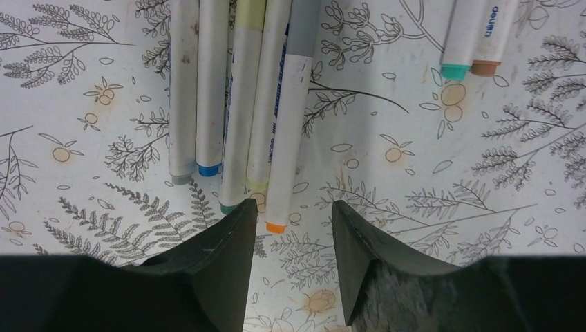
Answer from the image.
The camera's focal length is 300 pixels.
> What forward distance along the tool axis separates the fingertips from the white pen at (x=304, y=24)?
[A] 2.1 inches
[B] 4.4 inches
[A] 2.1 inches
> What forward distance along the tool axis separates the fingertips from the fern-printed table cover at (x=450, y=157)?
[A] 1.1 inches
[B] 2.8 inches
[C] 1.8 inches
[A] 1.1 inches
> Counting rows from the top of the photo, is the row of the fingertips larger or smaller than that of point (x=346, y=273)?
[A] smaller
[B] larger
[A] smaller
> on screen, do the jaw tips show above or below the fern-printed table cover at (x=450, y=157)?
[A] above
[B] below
[B] below
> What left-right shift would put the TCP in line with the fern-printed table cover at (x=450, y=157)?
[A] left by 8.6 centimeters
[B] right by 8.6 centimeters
[B] right by 8.6 centimeters
